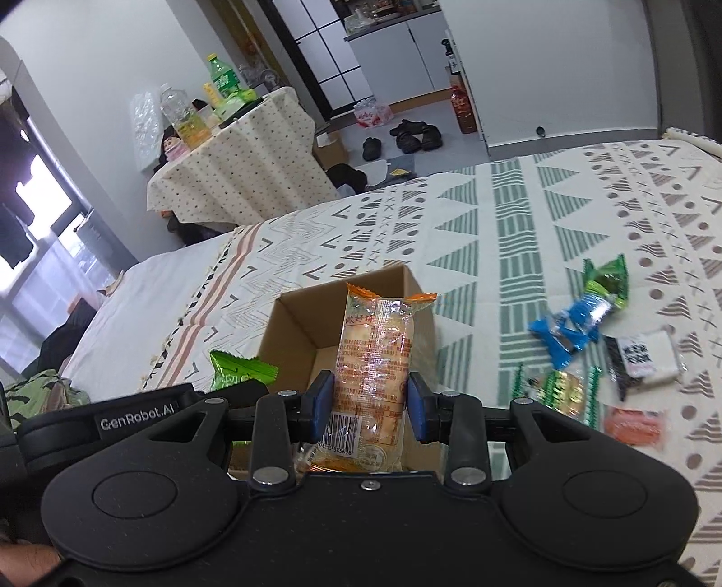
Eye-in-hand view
pixel (391, 219) distance to camera (millimetres): 570
the cardboard box @ (316, 325) distance to camera (millimetres): 380
the orange packet @ (375, 361) distance to camera (millimetres): 130
